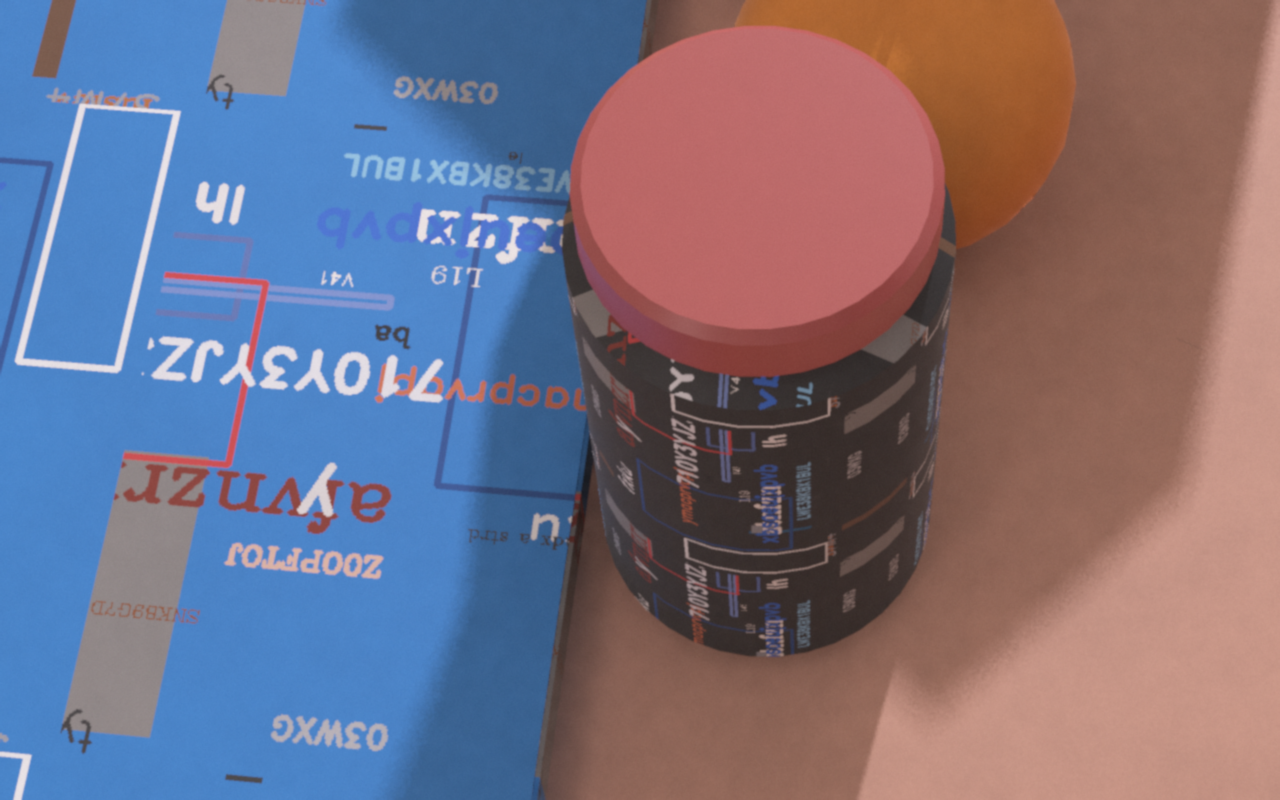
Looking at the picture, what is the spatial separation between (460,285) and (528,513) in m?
0.06

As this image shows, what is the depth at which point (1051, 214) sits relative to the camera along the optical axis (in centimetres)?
61.8

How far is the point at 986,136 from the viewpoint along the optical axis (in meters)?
0.56

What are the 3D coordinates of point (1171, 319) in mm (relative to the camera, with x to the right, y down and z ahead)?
(117, -18, 604)

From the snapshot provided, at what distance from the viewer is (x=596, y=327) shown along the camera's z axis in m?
0.47

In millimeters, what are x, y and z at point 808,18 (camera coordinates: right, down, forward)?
(35, -79, 566)

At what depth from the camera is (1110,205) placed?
0.62 metres

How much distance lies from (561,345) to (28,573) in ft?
0.40

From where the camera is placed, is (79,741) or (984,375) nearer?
(79,741)

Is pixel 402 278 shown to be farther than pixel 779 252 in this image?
Yes

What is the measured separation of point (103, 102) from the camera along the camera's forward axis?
2.060 feet

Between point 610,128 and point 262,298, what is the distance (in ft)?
0.51

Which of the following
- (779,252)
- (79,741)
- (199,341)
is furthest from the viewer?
(199,341)

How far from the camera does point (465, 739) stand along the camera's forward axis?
0.55 metres

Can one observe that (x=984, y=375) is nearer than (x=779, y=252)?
No

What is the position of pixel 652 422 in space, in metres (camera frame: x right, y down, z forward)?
(0.002, 0.004, 0.484)

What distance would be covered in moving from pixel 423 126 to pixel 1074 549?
17.3 cm

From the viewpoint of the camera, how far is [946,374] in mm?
601

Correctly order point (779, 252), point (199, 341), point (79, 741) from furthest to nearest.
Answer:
point (199, 341), point (79, 741), point (779, 252)

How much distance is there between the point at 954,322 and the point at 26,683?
21.3 centimetres

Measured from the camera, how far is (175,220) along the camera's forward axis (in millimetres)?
613

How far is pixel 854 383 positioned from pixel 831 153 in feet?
0.13

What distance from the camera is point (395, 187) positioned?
0.61 metres
